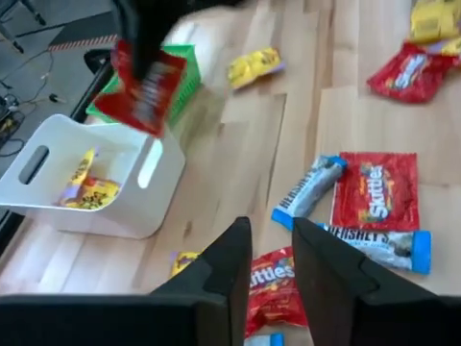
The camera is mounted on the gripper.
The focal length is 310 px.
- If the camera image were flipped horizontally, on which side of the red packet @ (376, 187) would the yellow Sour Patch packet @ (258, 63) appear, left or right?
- right
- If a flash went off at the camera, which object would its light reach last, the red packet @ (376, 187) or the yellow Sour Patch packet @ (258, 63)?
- the yellow Sour Patch packet
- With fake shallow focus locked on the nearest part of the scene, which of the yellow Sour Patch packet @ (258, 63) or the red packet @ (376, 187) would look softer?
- the yellow Sour Patch packet
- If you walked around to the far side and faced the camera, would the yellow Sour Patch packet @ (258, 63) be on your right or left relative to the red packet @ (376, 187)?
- right
